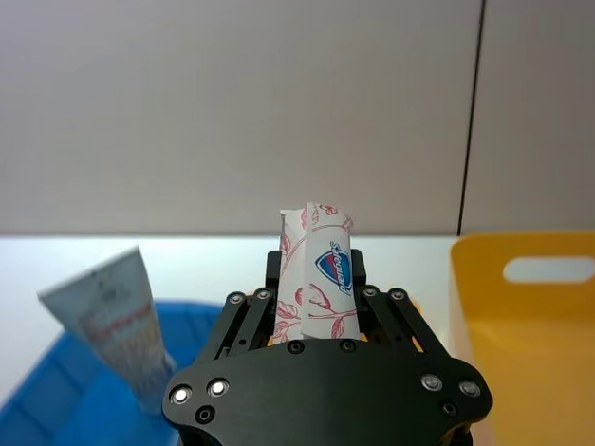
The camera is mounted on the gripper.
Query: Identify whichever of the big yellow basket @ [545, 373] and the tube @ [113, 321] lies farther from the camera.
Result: The big yellow basket
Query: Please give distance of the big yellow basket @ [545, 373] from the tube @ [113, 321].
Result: 38 cm
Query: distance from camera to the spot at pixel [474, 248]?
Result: 35 cm
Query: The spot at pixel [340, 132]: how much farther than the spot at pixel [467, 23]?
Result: 10 cm
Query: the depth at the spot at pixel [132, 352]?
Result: 29 cm
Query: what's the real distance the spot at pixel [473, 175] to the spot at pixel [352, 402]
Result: 43 cm
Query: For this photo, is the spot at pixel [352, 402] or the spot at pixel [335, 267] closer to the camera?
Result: The spot at pixel [352, 402]
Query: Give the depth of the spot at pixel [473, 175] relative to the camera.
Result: 46 cm
